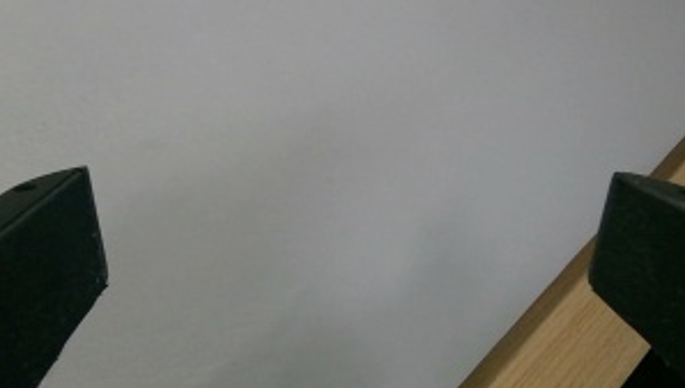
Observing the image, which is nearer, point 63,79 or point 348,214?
point 348,214

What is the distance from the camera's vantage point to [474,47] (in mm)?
212

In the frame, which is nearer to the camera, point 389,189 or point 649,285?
point 649,285

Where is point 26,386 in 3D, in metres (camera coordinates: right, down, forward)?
(-0.045, 0.028, 0.068)

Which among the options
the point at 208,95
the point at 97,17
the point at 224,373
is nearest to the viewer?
the point at 224,373

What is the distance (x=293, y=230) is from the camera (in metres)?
0.162

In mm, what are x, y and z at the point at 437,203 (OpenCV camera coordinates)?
(32, 3, 170)

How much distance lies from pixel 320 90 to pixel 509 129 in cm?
7.2

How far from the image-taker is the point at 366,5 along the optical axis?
0.739ft

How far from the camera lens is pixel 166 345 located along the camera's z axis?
5.53 inches

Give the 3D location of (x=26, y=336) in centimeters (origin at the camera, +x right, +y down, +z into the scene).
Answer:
(-4.5, 2.0, 6.9)

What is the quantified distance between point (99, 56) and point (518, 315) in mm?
188

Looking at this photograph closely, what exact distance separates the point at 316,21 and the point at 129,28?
0.269 ft

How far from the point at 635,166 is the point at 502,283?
7.1 cm

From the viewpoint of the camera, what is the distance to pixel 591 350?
0.143 metres

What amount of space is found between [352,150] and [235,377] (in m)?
0.087

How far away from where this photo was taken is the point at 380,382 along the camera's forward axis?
13.8cm

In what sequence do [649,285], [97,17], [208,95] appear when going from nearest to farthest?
1. [649,285]
2. [208,95]
3. [97,17]

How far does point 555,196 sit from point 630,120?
0.162 feet

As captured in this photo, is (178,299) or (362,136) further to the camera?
(362,136)

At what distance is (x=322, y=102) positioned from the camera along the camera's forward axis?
7.58 inches

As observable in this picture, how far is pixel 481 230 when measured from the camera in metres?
0.165

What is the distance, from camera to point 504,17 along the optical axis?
22.2 centimetres
